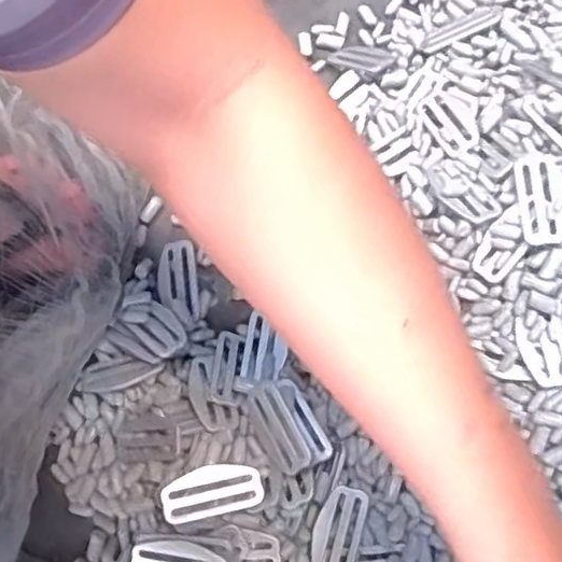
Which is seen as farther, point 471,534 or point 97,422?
point 97,422

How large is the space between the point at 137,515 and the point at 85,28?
1.105 ft

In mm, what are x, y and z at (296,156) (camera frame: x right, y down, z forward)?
(6, -42, 243)

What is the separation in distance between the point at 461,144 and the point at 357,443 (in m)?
0.210

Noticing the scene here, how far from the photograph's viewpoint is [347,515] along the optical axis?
1.404ft

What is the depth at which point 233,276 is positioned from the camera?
0.888 ft

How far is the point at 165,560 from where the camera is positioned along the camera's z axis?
419 millimetres

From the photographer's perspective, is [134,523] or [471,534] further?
[134,523]

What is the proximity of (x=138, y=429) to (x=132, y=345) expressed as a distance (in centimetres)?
5.8

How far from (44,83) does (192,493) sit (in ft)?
0.884

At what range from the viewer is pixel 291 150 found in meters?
0.243

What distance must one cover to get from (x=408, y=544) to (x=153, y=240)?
0.274 m

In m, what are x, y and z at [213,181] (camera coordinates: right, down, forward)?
(-0.024, -0.035, 0.252)

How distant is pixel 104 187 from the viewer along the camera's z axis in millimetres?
484

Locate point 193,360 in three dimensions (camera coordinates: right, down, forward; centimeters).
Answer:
(-6.0, 5.5, 48.1)

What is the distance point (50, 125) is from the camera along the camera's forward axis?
0.497 m

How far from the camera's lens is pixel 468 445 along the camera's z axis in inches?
9.89

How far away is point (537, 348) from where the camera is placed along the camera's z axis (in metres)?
0.421

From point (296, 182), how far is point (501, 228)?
231 millimetres

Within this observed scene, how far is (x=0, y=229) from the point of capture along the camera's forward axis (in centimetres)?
47.7
